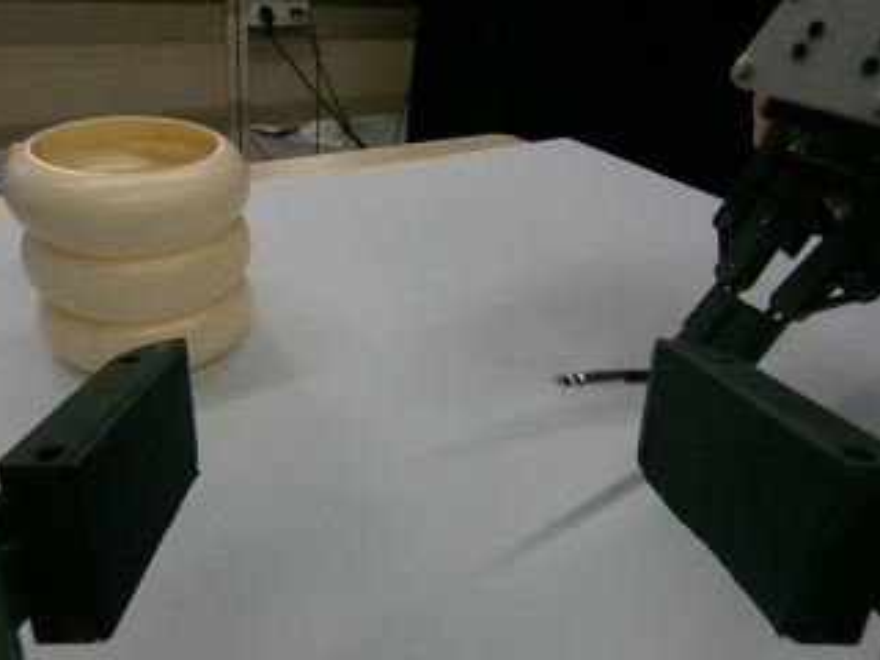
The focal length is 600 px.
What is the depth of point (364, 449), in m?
0.253
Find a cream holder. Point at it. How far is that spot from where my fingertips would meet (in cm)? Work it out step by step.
Where the fingertips would meet: at (425, 364), depth ≈ 11.2 cm
Cream holder: at (125, 185), depth ≈ 22.6 cm
Forward = object depth - fingertip depth = 22.6 - 11.2 = 11.4 cm
Right of the fingertips ≈ -10.3 cm
Down from the fingertips ≈ -6.1 cm
Distance = √(forward² + right² + down²) = √(11.4² + (-10.3)² + (-6.1)²) = 16.5 cm
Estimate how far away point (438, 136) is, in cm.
155.0
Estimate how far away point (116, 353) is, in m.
0.258
